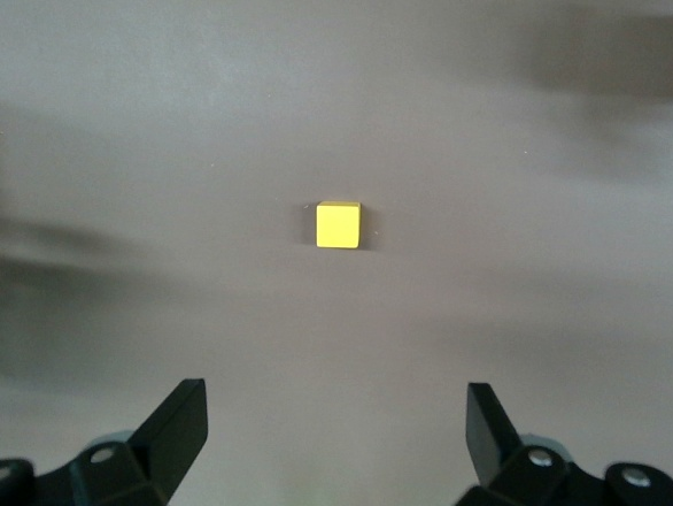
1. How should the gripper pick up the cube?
Centre the open fingers over the cube and close them gently on two opposite sides.
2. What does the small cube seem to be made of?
It looks like it is made of smooth plastic or painted wood.
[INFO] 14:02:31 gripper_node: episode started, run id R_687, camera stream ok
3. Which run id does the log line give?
R_687
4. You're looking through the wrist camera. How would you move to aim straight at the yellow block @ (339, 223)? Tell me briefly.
2.2 cm to the left and 2.7 cm up, roughly.
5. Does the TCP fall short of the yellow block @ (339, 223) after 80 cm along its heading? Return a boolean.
False
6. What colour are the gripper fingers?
Black
